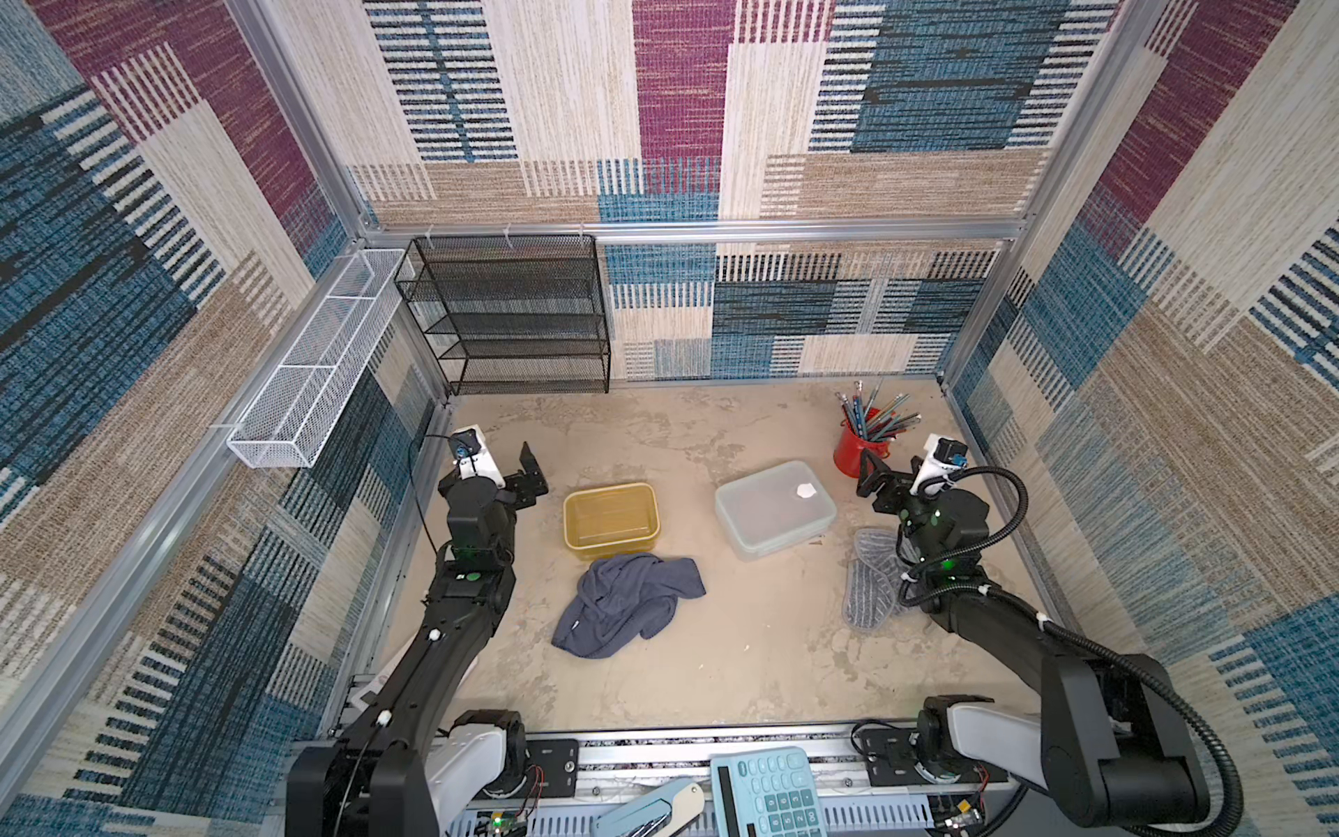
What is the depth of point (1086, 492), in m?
0.86
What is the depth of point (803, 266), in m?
1.05
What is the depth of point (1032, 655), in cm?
50.9
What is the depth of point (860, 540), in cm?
92.9
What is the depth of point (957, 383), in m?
1.25
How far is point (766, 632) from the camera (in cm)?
87.8
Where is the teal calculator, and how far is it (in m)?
(752, 787), 0.715 m
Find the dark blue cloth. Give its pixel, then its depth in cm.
(615, 599), 86.1 cm
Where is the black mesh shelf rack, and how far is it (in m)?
(492, 313), 1.113 m
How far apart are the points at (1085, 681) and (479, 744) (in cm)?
60.2
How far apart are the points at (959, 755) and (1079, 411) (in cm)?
57.9
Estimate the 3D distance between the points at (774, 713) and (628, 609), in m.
0.27
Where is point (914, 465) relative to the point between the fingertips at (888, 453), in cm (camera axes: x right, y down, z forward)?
4.5, 2.0, 0.6
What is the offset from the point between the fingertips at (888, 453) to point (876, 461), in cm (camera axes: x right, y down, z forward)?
-4.6, 0.9, -6.9
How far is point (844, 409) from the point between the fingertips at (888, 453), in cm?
15.3
